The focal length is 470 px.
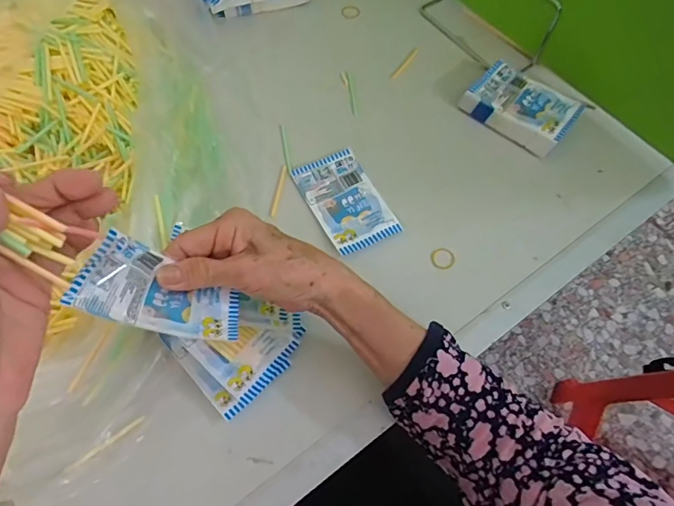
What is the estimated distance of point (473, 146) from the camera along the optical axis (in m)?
0.50

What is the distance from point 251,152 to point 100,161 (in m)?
0.14

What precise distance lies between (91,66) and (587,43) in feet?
1.55

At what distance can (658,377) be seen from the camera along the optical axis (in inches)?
25.99

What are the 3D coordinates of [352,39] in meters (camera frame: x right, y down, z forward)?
(0.018, -0.257, 0.571)

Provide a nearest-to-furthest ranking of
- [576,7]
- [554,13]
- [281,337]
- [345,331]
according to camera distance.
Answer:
[345,331] < [281,337] < [576,7] < [554,13]

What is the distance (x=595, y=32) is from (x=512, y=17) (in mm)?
151

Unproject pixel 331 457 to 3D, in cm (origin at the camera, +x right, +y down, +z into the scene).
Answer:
(-0.4, 15.7, 36.2)

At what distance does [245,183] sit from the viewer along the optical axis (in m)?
0.46

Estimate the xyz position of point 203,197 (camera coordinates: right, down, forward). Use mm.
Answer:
(-122, -51, 429)

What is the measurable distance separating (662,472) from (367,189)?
0.80m

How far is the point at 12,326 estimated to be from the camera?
236mm

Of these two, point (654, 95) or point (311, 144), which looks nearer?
point (654, 95)

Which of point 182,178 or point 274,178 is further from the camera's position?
point 274,178

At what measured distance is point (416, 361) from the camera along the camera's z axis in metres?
0.34

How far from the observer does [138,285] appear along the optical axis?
0.29 metres

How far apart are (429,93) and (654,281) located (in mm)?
786

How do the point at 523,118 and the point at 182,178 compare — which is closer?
the point at 182,178

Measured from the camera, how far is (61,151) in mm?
416

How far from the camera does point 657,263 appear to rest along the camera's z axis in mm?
1042

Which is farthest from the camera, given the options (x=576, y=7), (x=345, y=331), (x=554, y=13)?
(x=554, y=13)

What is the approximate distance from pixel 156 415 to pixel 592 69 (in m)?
0.49

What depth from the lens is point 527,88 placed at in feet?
1.68
